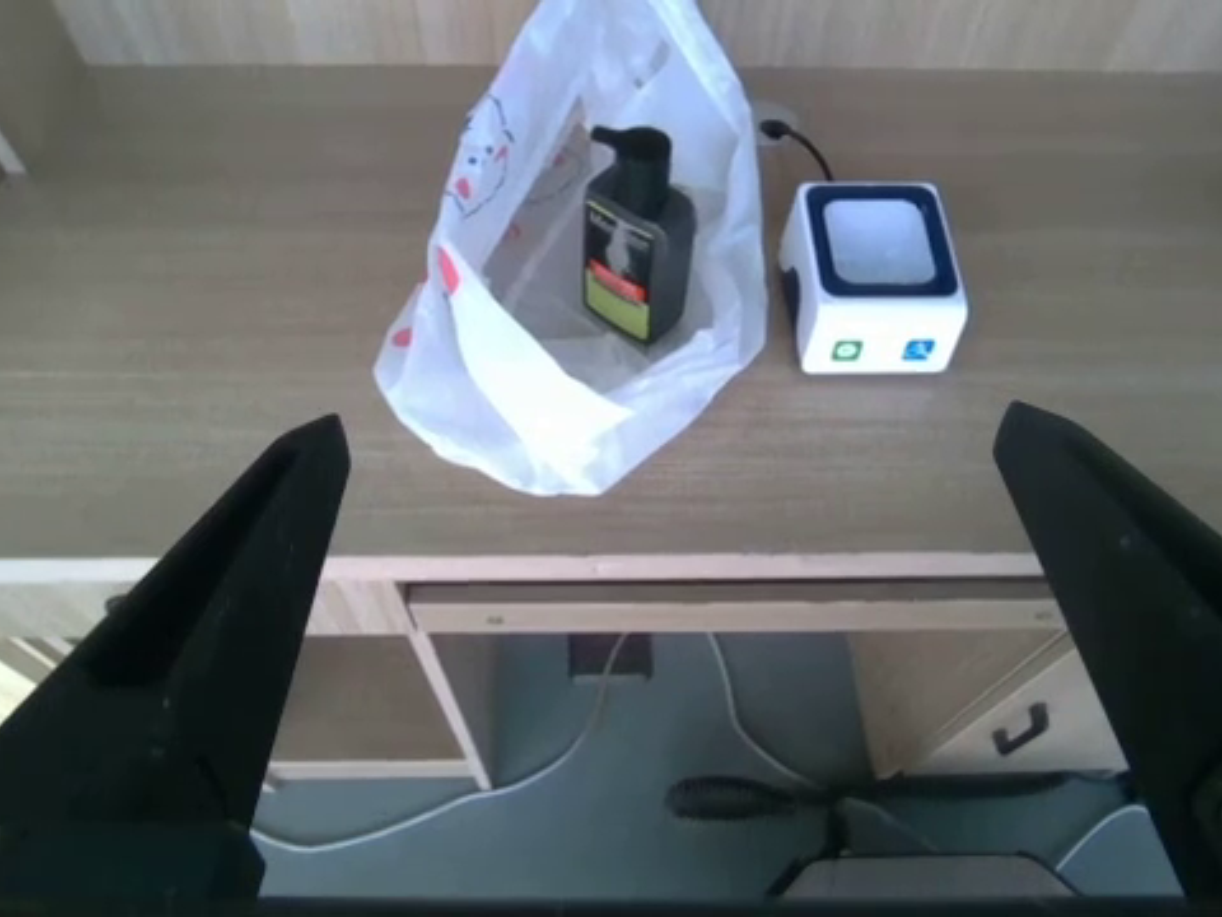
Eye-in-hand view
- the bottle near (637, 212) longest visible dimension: 124 mm
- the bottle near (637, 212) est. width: 62 mm
